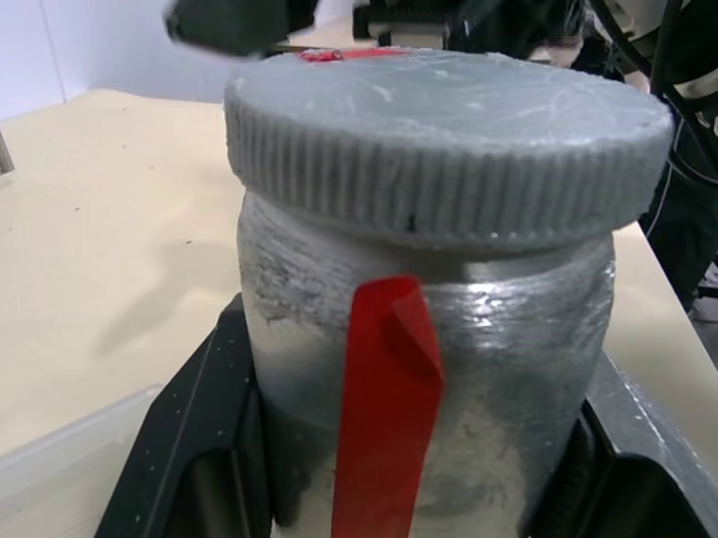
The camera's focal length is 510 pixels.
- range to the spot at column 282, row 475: 7 cm.
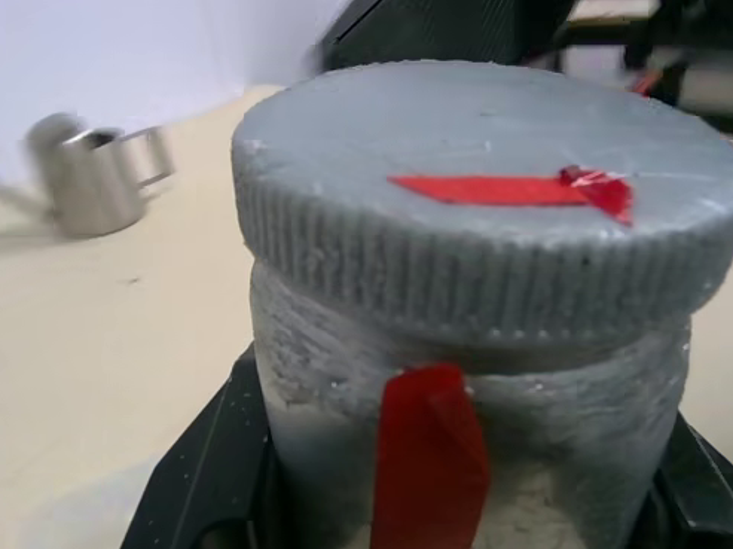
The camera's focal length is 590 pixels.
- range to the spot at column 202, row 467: 6 cm.
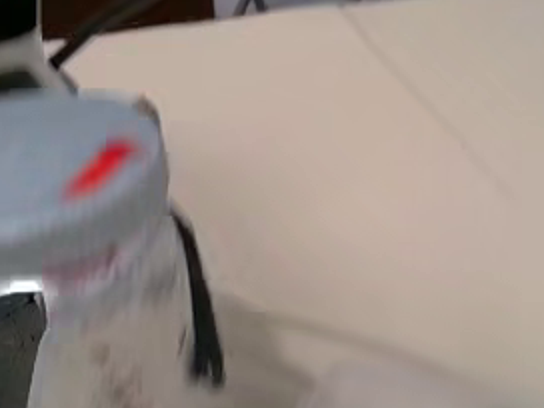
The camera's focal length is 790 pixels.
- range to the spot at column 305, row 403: 33 cm.
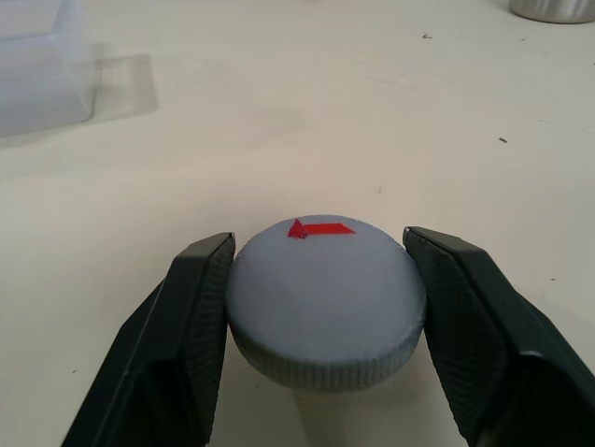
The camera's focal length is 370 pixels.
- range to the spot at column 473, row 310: 7 cm.
